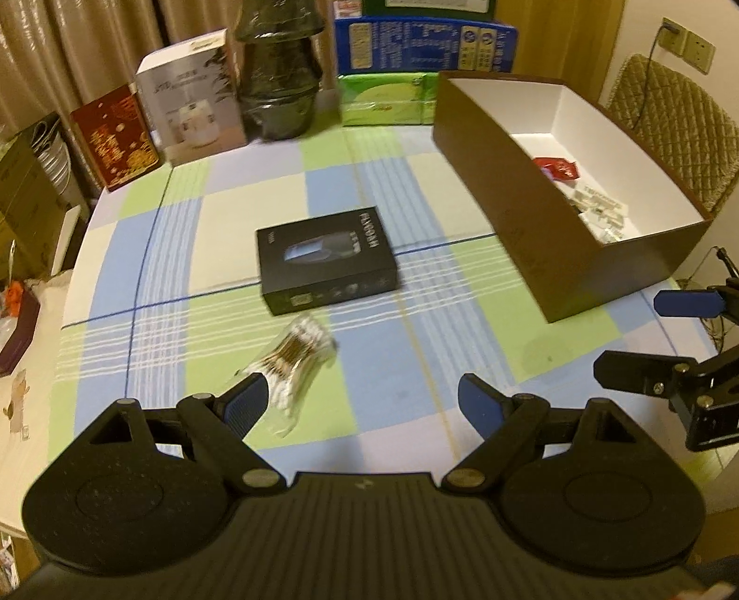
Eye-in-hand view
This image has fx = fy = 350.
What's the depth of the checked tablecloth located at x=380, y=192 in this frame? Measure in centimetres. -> 43.0 centimetres
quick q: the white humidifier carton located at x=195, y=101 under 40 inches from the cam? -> yes
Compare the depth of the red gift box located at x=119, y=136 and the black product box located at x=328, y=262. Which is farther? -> the red gift box
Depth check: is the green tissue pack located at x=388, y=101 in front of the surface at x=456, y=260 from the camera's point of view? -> no
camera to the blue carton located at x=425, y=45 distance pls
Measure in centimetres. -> 41.0 centimetres
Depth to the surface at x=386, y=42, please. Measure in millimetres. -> 405 millimetres
